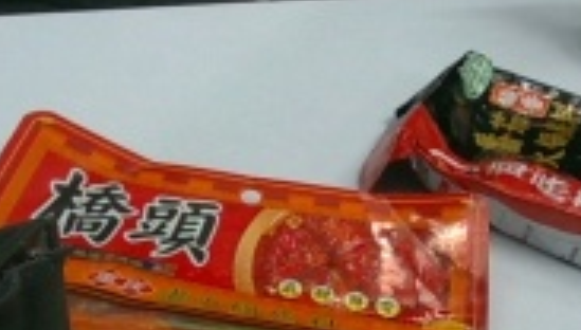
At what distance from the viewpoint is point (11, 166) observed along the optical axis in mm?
263

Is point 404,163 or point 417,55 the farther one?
point 417,55

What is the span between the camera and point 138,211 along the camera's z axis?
0.873 ft

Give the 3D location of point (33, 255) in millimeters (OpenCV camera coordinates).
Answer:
(-28, 10, 77)

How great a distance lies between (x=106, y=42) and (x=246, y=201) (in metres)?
0.190

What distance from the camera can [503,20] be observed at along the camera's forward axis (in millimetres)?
562

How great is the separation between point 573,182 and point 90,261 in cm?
20.6

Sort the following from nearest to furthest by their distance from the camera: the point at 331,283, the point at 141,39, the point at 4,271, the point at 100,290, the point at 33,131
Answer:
1. the point at 4,271
2. the point at 100,290
3. the point at 331,283
4. the point at 33,131
5. the point at 141,39

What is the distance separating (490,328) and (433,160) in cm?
8.1

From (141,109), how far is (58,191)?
98 millimetres

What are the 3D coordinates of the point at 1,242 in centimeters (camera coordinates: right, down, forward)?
(-3.1, 0.9, 7.7)

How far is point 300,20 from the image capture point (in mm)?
496

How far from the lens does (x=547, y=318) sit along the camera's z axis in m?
0.258

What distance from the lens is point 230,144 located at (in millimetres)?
338

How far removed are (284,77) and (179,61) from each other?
0.061 m

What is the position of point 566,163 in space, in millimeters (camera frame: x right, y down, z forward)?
(132, -1, 322)

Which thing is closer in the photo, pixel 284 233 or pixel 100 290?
pixel 100 290

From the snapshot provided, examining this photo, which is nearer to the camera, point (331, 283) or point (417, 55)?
point (331, 283)

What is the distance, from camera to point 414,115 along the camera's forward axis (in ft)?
1.045

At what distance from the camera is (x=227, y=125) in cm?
35.4

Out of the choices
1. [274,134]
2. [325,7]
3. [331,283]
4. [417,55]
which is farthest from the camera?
[325,7]

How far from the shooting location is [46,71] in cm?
37.8

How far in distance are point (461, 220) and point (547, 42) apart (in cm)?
32.6
